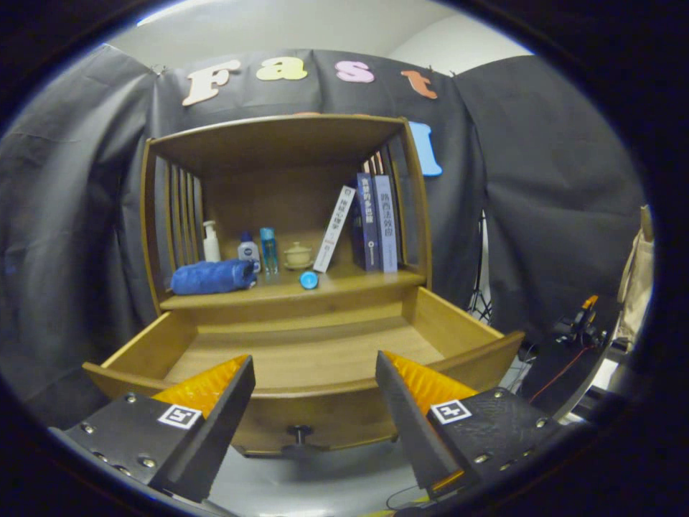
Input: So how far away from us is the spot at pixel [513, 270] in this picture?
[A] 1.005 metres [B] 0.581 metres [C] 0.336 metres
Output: A
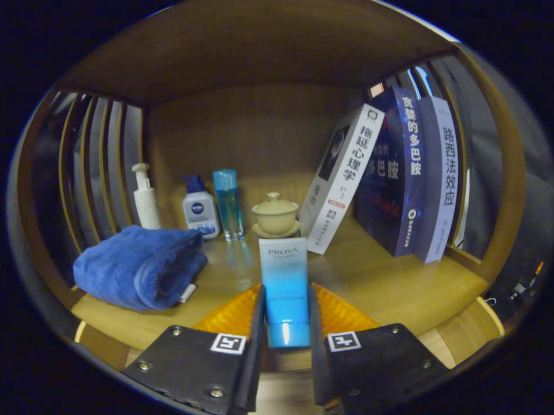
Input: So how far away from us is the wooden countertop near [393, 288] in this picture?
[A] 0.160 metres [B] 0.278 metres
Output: A
